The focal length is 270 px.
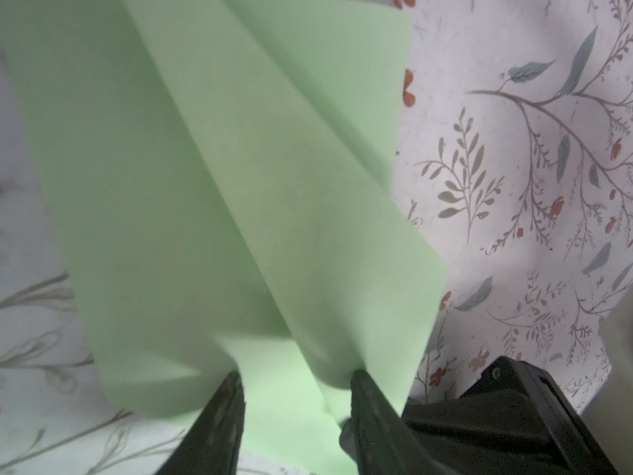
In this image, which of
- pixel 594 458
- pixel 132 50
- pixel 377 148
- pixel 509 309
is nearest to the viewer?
pixel 132 50

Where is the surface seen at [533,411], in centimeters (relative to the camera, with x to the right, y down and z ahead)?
(9.2, 6.9, 12.0)

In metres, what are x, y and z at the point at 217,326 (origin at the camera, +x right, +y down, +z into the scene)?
(-0.032, 0.027, 0.084)

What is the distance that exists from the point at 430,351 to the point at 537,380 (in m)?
0.051

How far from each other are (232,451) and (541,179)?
176 millimetres

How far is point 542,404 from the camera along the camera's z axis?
12.5 centimetres

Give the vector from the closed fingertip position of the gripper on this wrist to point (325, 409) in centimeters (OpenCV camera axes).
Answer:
(1.0, 1.9, 2.1)

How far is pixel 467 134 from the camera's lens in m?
0.109

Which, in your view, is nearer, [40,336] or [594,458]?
[40,336]

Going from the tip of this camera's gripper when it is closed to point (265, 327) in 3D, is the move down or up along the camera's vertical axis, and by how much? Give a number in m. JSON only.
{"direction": "up", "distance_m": 0.021}

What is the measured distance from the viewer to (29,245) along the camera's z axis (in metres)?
0.058

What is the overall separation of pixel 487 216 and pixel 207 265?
12.7 centimetres

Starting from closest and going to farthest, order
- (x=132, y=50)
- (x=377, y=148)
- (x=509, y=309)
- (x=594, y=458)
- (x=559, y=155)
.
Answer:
(x=132, y=50) → (x=377, y=148) → (x=594, y=458) → (x=559, y=155) → (x=509, y=309)

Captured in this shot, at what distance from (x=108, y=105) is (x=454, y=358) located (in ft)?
0.613

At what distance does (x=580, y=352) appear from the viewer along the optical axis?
0.251 meters

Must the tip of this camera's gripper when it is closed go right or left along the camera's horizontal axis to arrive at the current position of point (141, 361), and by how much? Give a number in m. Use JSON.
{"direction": "left", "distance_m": 0.046}

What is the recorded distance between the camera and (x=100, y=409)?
76mm

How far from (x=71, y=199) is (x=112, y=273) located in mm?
20

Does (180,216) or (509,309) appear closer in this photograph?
(180,216)

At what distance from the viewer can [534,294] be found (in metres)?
0.178

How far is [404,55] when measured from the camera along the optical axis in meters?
0.086

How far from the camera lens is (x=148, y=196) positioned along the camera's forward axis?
6.6 cm

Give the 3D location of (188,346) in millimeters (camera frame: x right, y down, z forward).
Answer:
(-41, 32, 82)

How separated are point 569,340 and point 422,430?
198 millimetres

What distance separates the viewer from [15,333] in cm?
6.1

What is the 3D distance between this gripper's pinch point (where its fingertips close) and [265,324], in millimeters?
25
